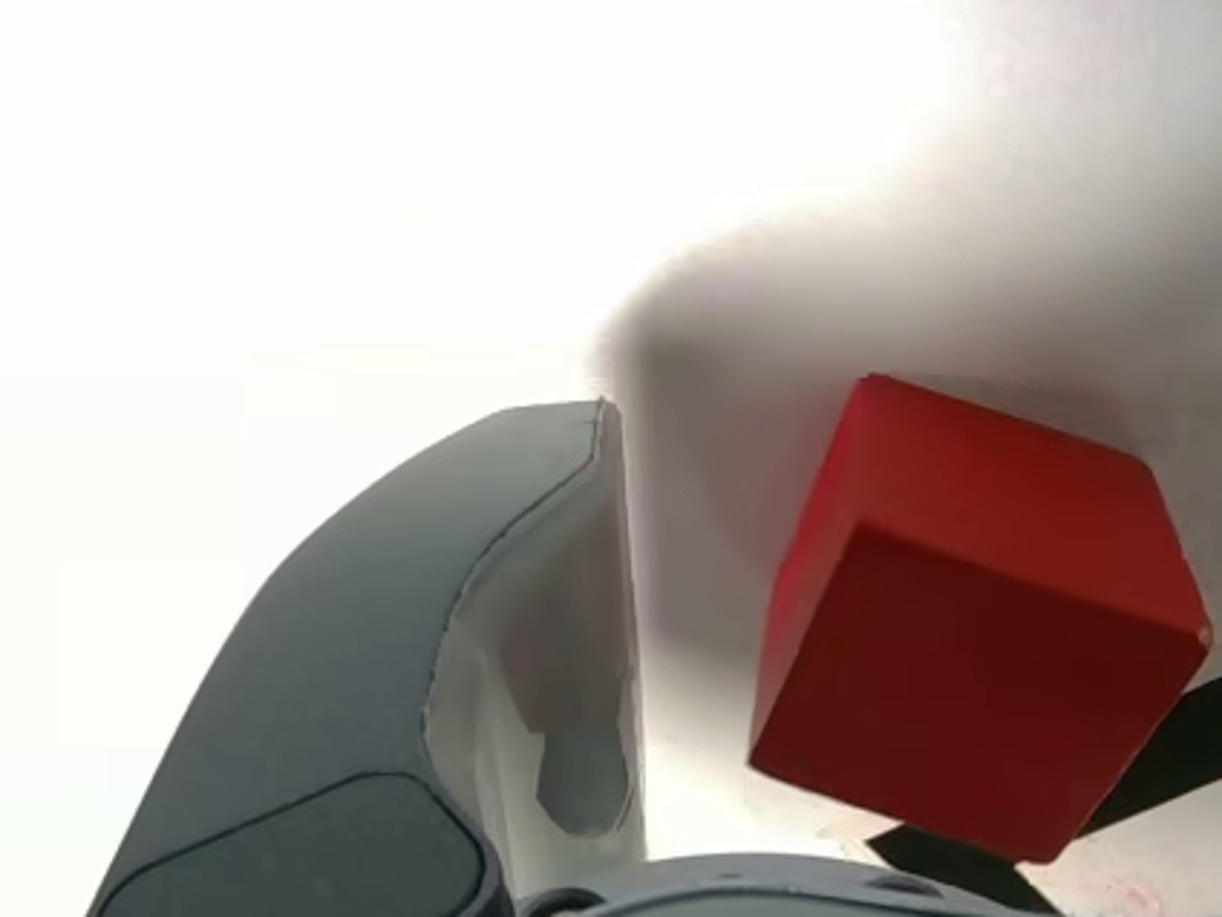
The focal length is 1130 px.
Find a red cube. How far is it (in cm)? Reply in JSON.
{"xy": [975, 618], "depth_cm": 12.3}
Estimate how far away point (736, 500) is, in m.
0.168
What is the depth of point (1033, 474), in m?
0.139
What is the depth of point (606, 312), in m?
0.156
